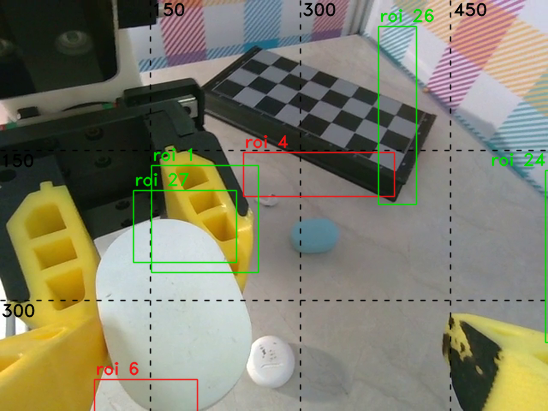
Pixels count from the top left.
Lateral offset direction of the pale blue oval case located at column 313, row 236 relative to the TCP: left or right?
Hmm, right.
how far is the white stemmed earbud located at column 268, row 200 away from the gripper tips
I estimate 37.7 centimeters.
